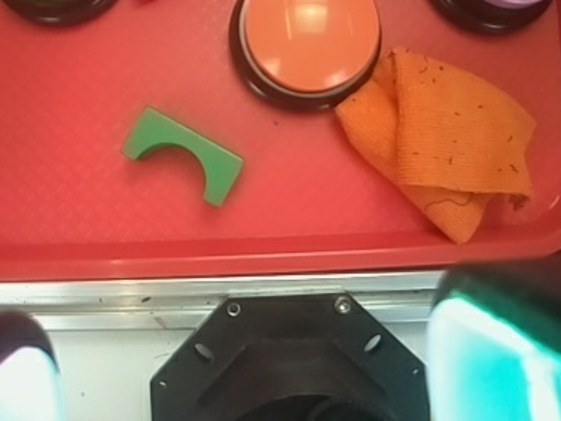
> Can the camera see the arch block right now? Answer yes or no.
yes
